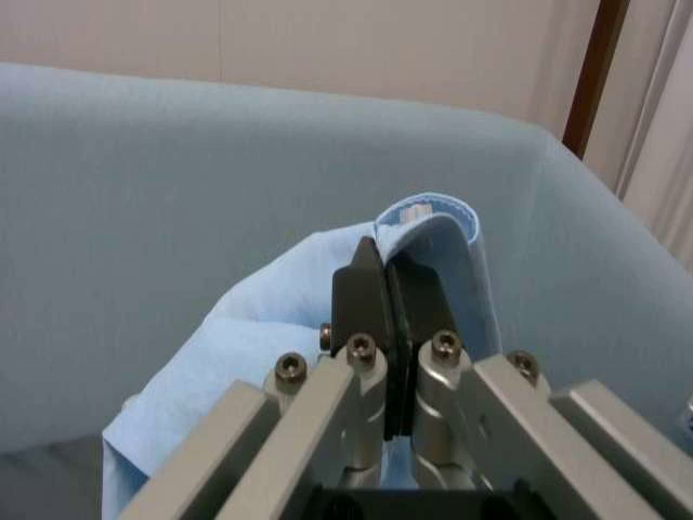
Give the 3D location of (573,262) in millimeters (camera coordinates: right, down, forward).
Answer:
(417, 0, 631)

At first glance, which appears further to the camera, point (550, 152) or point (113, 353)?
point (550, 152)

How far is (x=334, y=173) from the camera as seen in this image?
0.554 meters

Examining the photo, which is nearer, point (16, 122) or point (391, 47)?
point (16, 122)

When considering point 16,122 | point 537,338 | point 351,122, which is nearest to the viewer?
point 16,122

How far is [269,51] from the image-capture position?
0.608 metres

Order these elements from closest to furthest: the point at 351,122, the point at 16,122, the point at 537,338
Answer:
1. the point at 16,122
2. the point at 351,122
3. the point at 537,338

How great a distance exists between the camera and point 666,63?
935 mm

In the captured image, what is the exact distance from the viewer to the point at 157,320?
0.504 meters

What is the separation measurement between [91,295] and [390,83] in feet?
1.910

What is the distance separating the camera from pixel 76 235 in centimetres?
44.4

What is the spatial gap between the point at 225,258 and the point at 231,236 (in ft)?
0.085

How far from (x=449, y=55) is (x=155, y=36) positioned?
559mm

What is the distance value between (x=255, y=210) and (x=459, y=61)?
1.711ft

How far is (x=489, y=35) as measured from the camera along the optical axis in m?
0.760

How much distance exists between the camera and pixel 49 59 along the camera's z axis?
1.653ft

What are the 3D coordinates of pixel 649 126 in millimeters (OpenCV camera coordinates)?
(850, -285, 966)

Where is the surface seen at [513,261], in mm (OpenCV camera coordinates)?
(354, -2, 725)

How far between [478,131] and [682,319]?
0.371 metres

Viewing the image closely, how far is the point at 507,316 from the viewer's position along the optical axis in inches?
29.55

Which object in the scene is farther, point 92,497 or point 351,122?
point 351,122

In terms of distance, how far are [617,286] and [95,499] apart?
2.554 feet

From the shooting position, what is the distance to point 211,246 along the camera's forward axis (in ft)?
1.671
